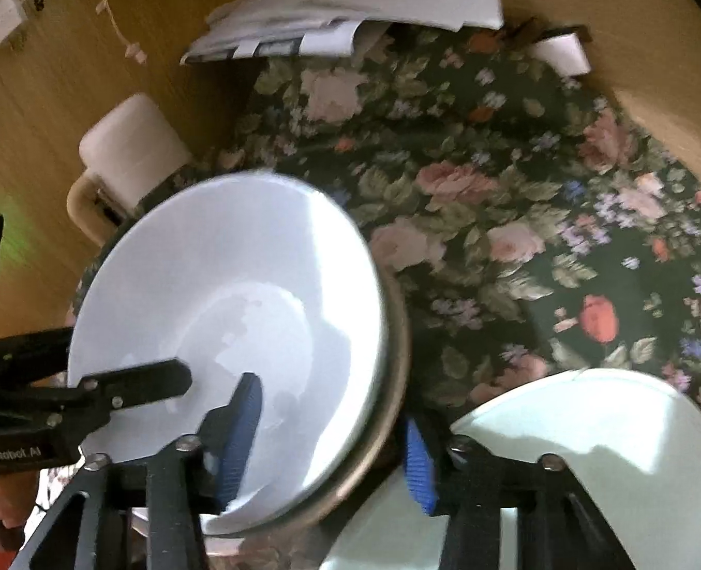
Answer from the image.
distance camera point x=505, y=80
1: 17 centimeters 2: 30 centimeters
1
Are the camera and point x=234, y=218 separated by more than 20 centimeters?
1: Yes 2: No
2
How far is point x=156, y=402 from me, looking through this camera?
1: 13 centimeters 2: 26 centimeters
1
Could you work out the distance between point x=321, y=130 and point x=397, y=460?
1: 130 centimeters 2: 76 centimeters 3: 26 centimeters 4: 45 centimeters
3
